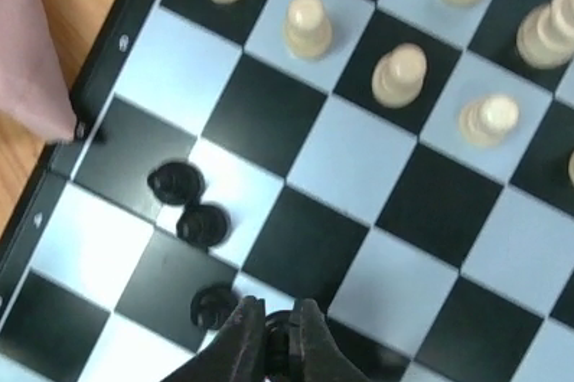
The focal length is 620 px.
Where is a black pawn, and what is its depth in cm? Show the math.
Pixel: (178, 183)
Endpoints: (147, 183), (204, 183)
Size in pixels = 204 - 147 = 57 px
Real size ≈ 1.8 cm
Depth = focal length × real size / size in pixels = 620 × 1.8 / 57 = 19.6 cm
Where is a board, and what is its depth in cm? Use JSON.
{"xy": [530, 303], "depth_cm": 19.9}
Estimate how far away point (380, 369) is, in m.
0.20
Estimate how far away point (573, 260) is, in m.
0.20
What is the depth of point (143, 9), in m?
0.20
